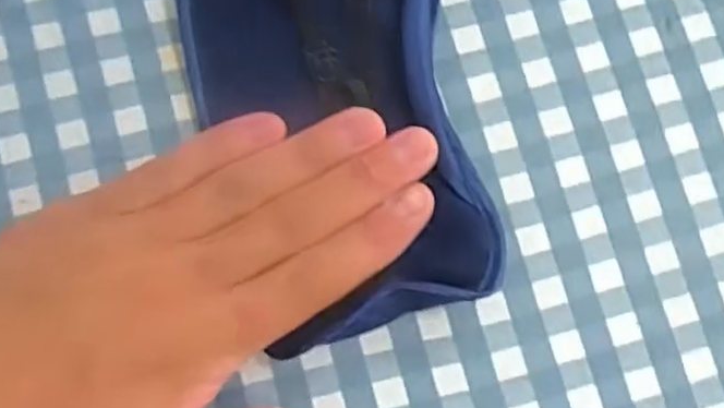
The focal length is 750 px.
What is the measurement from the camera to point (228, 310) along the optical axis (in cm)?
23.9

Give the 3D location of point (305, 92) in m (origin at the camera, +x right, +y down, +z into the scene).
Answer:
(-0.019, -0.039, 0.255)

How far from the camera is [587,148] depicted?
0.258m

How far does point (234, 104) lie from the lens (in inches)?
10.22

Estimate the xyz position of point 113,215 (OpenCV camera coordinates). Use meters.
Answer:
(-0.078, 0.003, 0.241)

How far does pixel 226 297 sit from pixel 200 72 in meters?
0.081

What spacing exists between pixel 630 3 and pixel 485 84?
61mm

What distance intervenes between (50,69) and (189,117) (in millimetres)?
53

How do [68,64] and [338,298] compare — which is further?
[68,64]

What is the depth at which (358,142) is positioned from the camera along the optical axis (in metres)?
0.249

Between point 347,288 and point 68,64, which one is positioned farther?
point 68,64

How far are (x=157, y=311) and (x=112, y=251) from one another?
2.3 cm

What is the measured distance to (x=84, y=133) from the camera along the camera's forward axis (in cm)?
26.8

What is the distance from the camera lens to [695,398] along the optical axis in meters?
0.248

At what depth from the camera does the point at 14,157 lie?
268mm

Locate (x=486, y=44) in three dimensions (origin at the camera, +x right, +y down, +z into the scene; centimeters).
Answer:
(4.5, -5.8, 26.3)

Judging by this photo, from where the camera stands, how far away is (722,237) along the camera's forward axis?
0.830 feet

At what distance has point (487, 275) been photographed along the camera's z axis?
245mm

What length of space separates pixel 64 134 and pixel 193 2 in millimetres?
65

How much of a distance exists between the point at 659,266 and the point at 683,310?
16 mm
